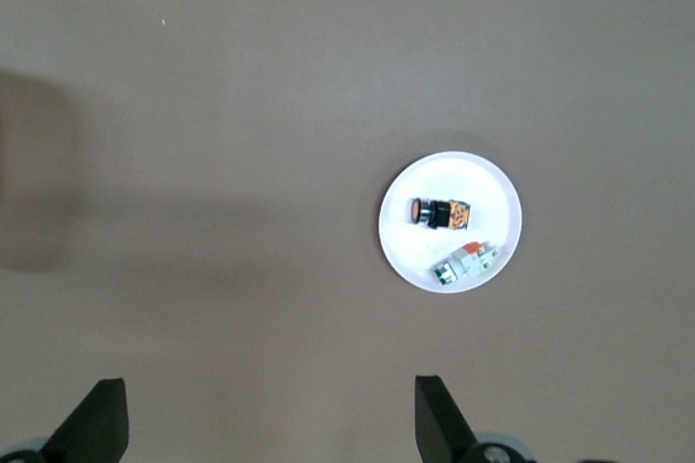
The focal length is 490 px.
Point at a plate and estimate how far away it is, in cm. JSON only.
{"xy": [491, 187], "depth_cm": 62.9}
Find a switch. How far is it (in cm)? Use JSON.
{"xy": [436, 211], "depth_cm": 61.8}
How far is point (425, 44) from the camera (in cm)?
61.3
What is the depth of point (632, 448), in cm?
69.0
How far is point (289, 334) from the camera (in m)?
0.670
